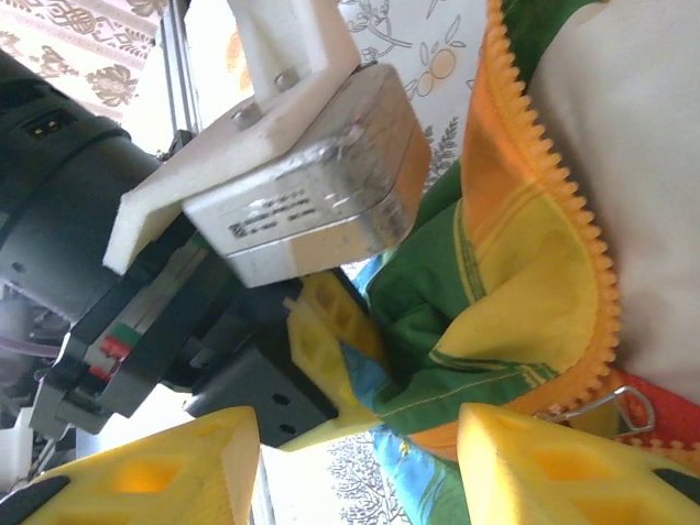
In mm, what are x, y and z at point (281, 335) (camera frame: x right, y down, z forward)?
(-20, 21, 123)

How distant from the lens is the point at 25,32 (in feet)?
1.556

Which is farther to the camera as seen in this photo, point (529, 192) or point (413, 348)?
point (413, 348)

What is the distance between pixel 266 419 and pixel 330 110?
10.0 cm

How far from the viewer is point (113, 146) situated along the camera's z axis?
0.128 meters

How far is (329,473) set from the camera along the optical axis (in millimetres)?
195

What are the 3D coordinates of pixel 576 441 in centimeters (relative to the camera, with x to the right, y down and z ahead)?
(3.8, 3.0, 7.1)

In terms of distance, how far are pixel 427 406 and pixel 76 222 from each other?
0.108 m

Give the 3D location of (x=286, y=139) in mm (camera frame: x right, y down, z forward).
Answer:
(-10, -20, 71)

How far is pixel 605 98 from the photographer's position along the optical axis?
3.96 inches

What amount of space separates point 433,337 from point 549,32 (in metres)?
0.093

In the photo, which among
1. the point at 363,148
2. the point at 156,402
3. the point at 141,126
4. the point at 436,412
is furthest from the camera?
the point at 141,126

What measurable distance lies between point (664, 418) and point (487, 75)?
0.299 feet

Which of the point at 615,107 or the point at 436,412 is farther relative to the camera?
the point at 436,412

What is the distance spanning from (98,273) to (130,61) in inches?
20.98

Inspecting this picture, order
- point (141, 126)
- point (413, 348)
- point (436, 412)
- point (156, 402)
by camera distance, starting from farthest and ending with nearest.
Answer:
point (141, 126) > point (156, 402) > point (413, 348) > point (436, 412)

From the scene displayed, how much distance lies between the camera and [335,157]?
6.8 centimetres

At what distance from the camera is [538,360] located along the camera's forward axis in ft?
0.371

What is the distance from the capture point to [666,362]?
9.9 centimetres

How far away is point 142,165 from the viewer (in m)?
0.129

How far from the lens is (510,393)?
0.115 meters

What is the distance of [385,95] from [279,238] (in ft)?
0.112
